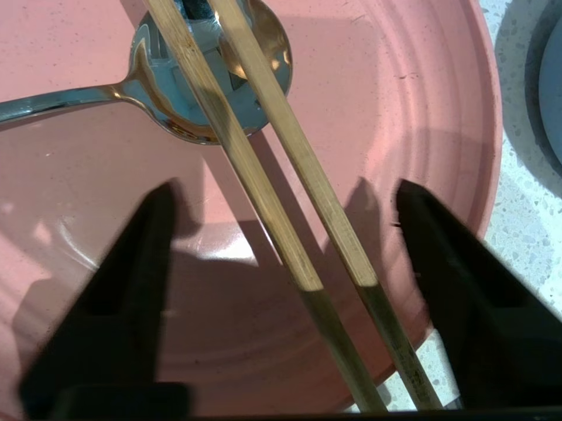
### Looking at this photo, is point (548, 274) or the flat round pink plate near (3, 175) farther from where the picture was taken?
point (548, 274)

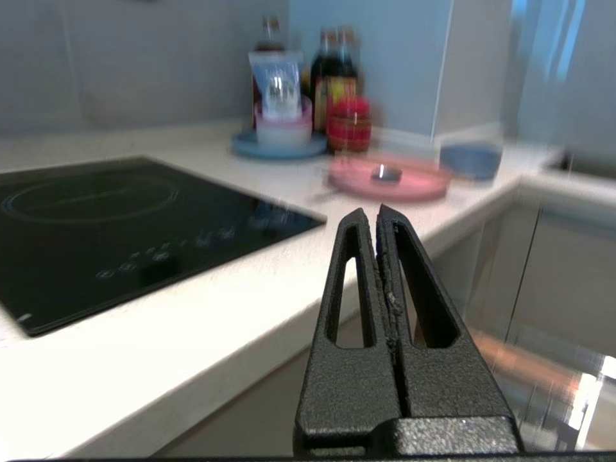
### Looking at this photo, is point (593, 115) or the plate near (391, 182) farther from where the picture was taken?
point (593, 115)

